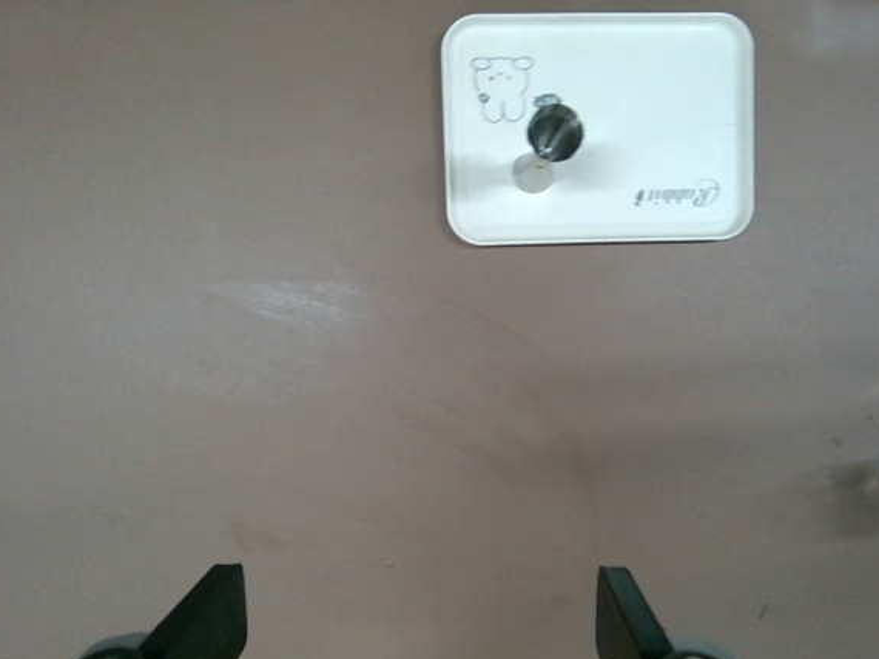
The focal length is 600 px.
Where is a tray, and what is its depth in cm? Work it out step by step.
Pixel: (654, 93)
Opposite edges: (443, 130), (755, 126)
Size in the image = √((755 - 443)² + (130 - 126)²) = 312 px
Real size ≈ 31.4 cm
Depth = focal length · real size / size in the image = 600 · 31.4 / 312 = 60.4 cm
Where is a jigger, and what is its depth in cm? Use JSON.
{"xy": [548, 135], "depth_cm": 47.7}
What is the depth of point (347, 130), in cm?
58.2
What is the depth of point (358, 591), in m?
0.617
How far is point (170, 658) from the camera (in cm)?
11.5
